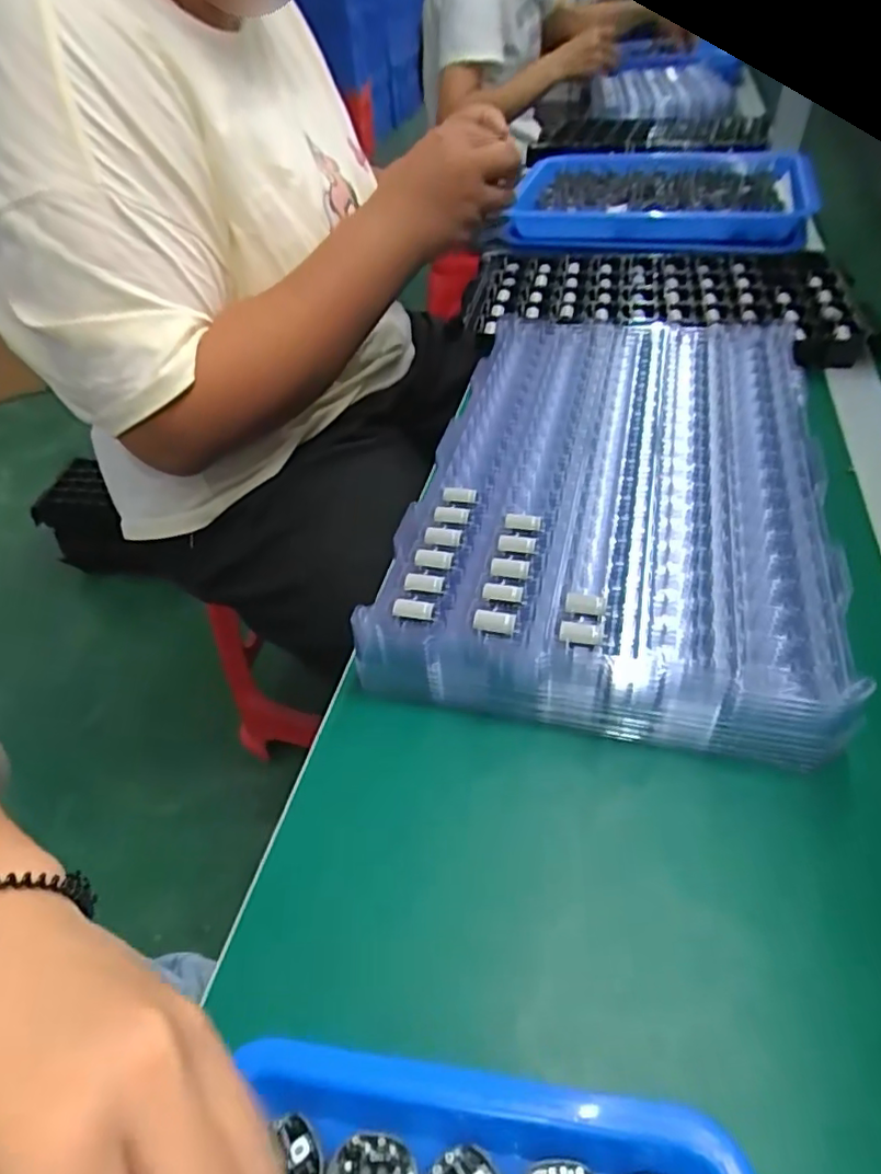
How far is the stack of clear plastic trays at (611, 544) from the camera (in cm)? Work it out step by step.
Endpoints: (352, 615), (848, 612)
Actual span: about 32.5 cm
Span in the image = sqrt((848 - 352)^2 + (615 - 612)^2) = 496 px
Focal length: about 660 px
Depth = focal length * actual span / span in the image = 660 * 32.5 / 496 = 43.2 cm
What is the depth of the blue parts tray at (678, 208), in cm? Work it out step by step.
Endpoints: (512, 202), (820, 202)
Actual span: about 35.4 cm
Span in the image = 820 - 512 = 308 px
Depth = focal length * actual span / span in the image = 660 * 35.4 / 308 = 75.9 cm
